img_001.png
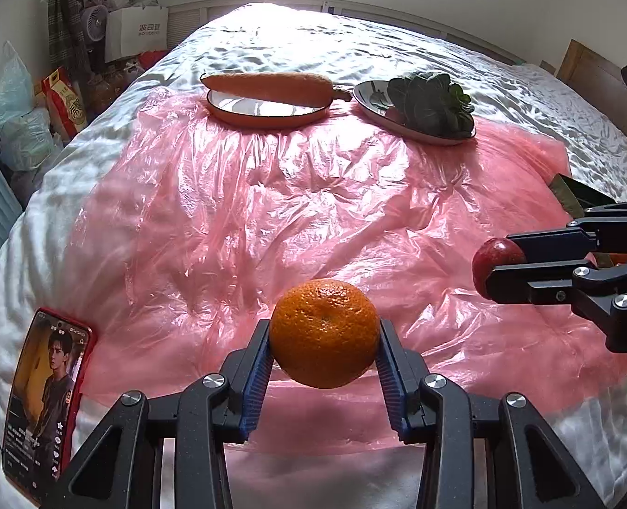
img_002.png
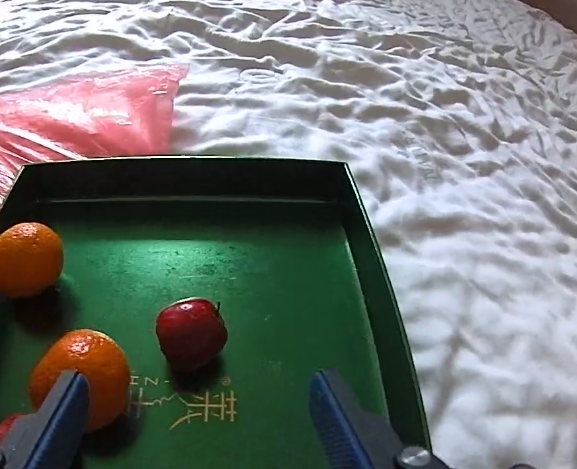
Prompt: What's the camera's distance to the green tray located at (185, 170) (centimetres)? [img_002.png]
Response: Approx. 25.4 centimetres

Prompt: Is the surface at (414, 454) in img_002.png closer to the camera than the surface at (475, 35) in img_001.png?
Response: Yes

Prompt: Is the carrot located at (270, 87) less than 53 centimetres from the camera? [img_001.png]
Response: Yes

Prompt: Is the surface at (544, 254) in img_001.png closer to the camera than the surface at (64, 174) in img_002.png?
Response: Yes

